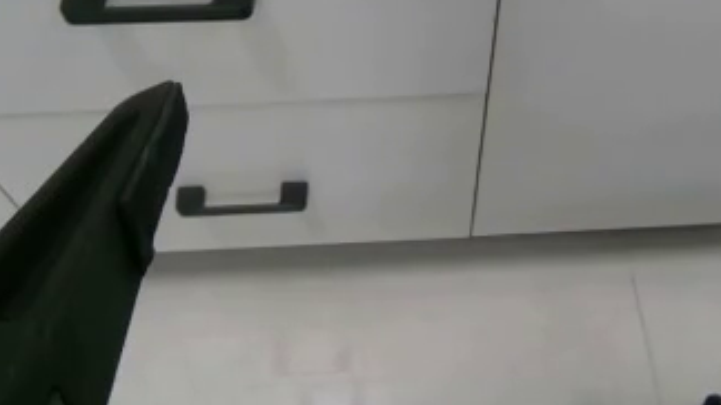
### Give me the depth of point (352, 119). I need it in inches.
19.6

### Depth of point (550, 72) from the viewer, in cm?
45.4

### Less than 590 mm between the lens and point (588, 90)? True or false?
true

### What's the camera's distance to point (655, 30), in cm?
42.3

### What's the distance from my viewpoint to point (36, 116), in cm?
50.1

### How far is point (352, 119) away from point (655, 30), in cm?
20.4

